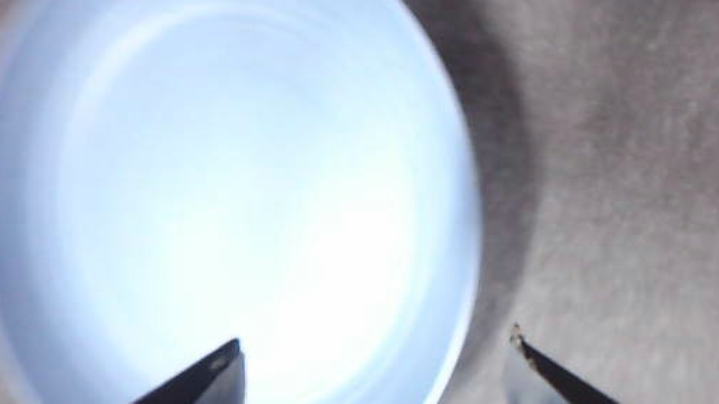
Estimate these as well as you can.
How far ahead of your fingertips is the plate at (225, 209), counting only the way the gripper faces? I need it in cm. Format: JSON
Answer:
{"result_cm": 11.7}
